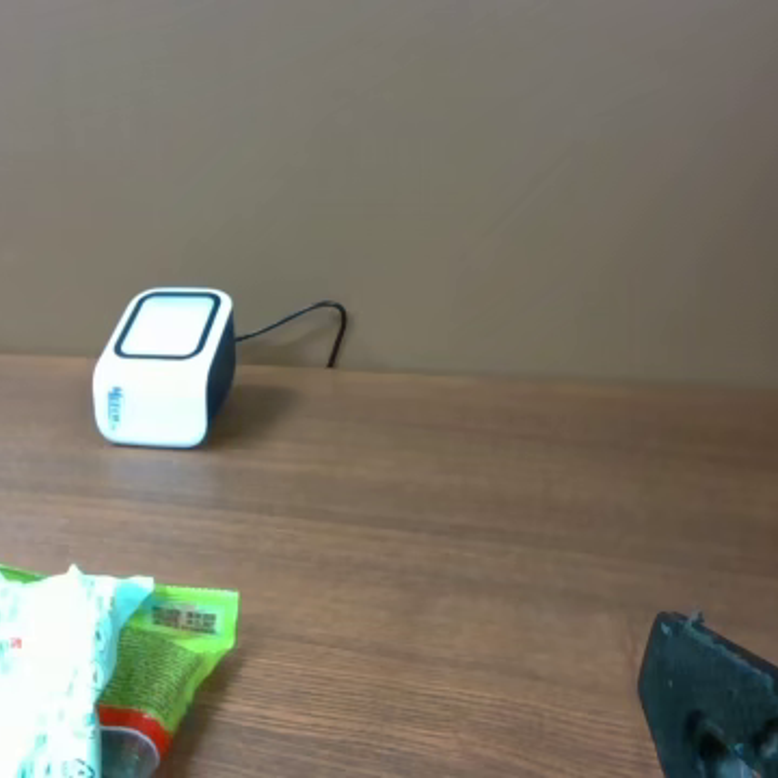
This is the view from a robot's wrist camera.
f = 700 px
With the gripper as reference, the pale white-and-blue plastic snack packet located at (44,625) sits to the left.
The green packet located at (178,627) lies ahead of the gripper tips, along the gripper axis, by 17.7 cm.
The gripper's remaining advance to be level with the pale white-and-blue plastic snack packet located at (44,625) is 14.8 cm.
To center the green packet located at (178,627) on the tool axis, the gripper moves 6.0 cm left and 16.6 cm down.
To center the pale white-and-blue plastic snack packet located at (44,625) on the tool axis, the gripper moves 10.8 cm left and 13.8 cm down.
